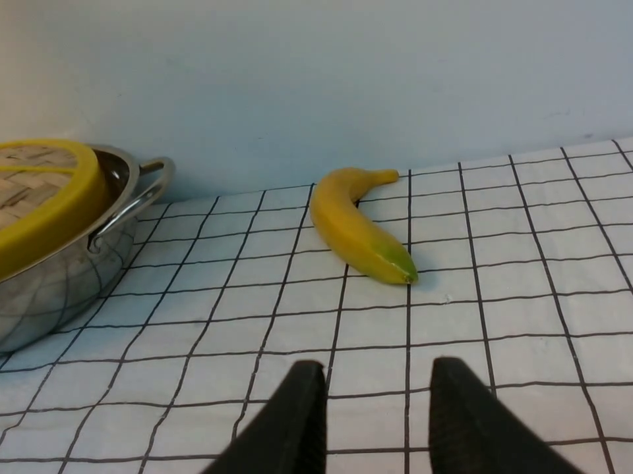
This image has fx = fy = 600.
From where this photo was taken, how far away is pixel <490, 359> in centimetres? Return JSON. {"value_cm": 33.7}
Camera distance of pixel <340, 110> in centimetres? Return JSON. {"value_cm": 53.6}
Is it pixel <159, 49> or pixel <546, 416> that's farther from the camera? Return JSON. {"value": "pixel <159, 49>"}
Give the depth of pixel <86, 136> relative to the camera. In centimetres, please. Return JSON. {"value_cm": 57.2}
What's the distance to pixel <74, 391> from the camera position in centimetres? Return JSON. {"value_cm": 39.1}
Is pixel <250, 284> in excess of 30cm from the lens? Return JSON. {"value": true}
